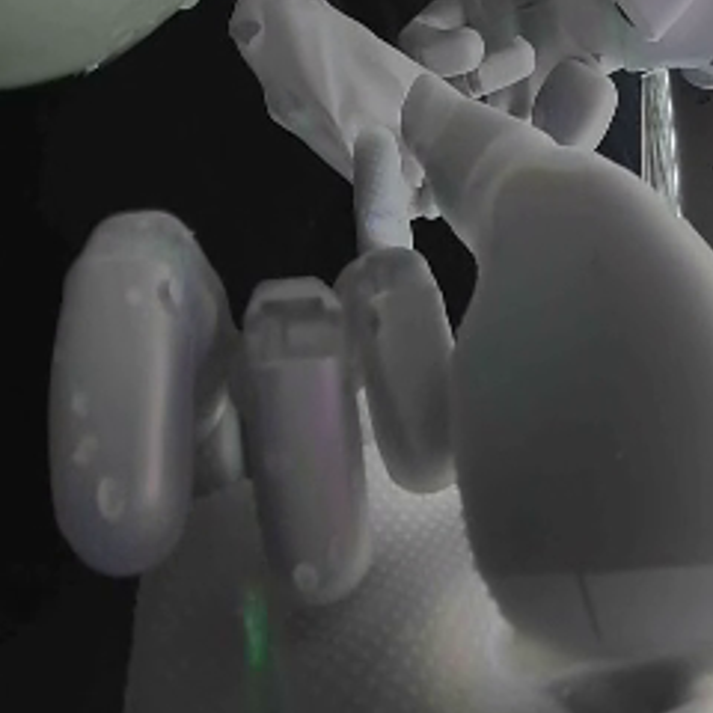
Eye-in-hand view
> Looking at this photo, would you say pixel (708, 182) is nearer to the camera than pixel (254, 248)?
No
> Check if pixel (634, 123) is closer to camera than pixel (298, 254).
No
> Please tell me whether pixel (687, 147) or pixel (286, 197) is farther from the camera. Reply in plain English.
Farther: pixel (687, 147)
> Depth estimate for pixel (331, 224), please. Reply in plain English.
Looks like 27.6 in.
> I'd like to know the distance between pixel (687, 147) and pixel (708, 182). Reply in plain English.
Around 12.3 in, point to point.
